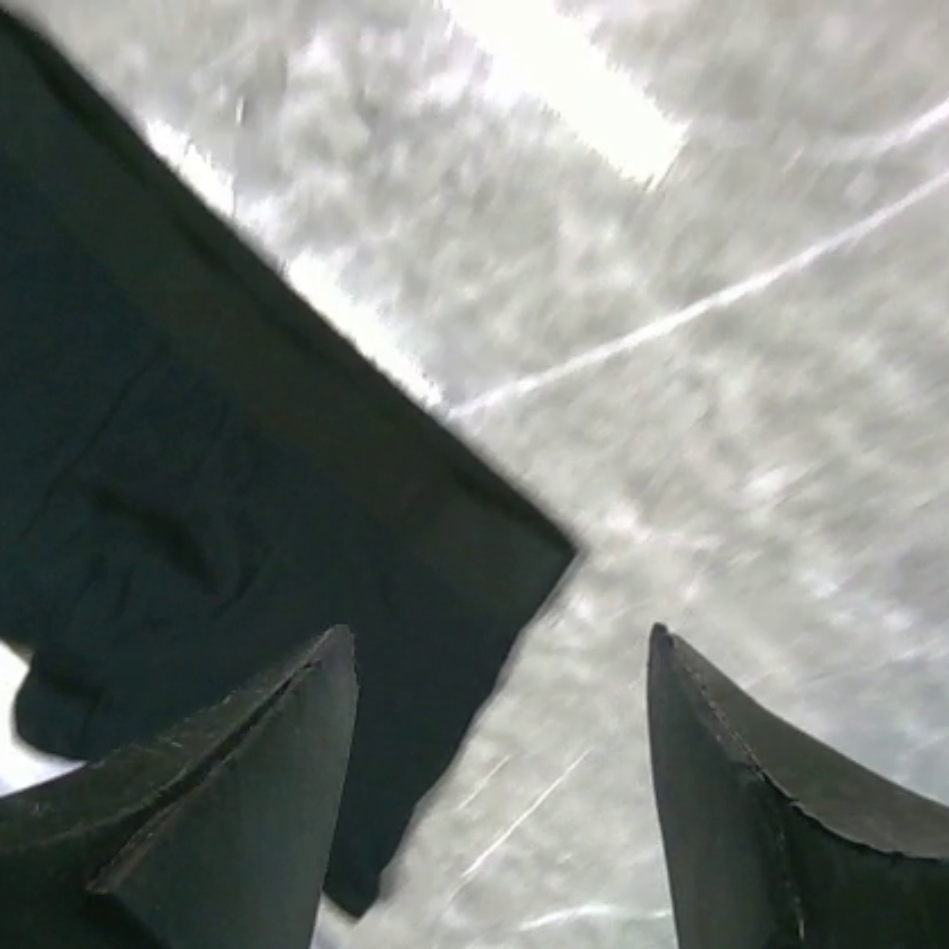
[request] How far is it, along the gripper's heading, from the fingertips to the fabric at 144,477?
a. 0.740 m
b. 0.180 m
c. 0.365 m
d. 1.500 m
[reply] b.
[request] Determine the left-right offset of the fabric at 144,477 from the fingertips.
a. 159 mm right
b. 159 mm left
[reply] b.
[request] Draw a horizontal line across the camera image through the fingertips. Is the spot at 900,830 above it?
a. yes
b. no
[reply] b.
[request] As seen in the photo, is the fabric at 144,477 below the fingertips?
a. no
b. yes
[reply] a.
